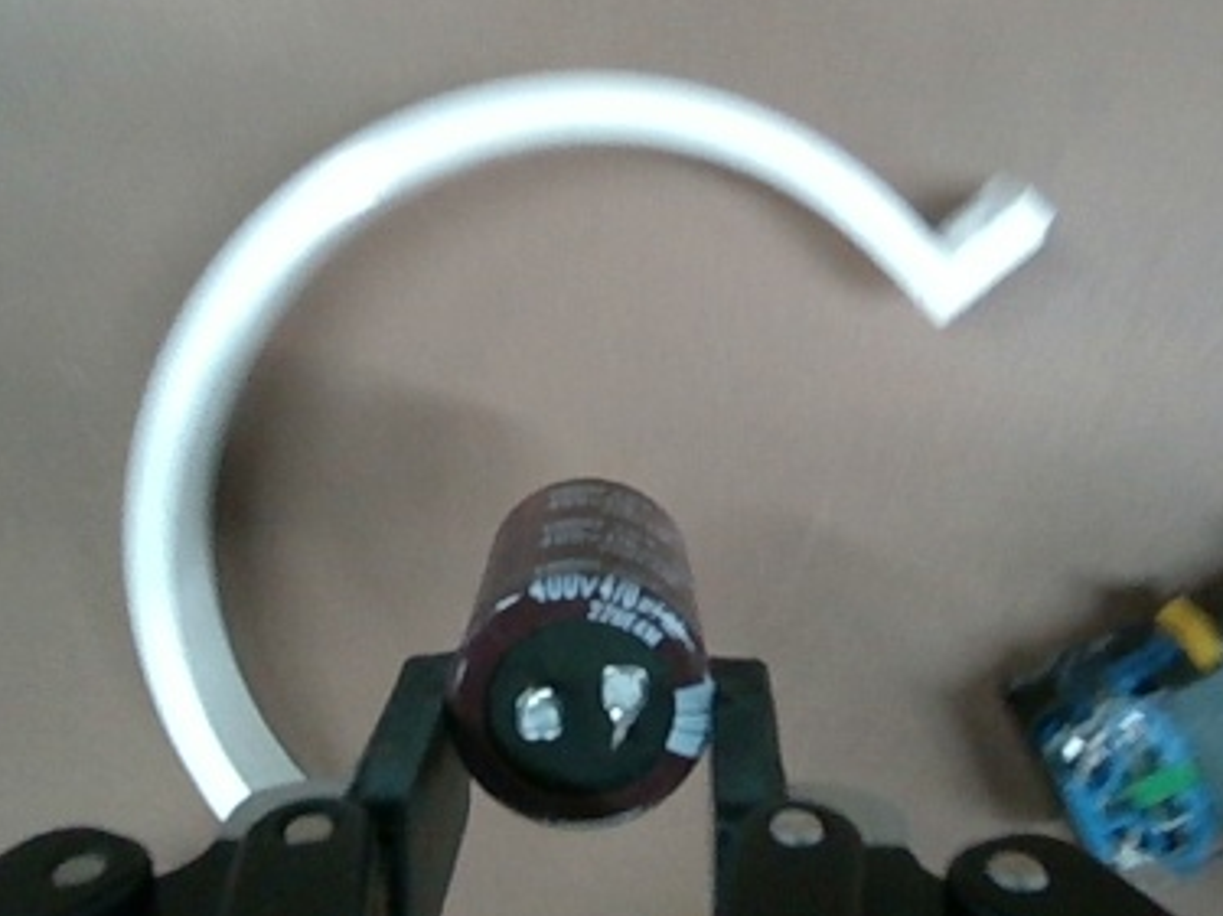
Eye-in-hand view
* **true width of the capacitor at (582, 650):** 2.9 centimeters.
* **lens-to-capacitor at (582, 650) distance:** 14.4 centimeters.
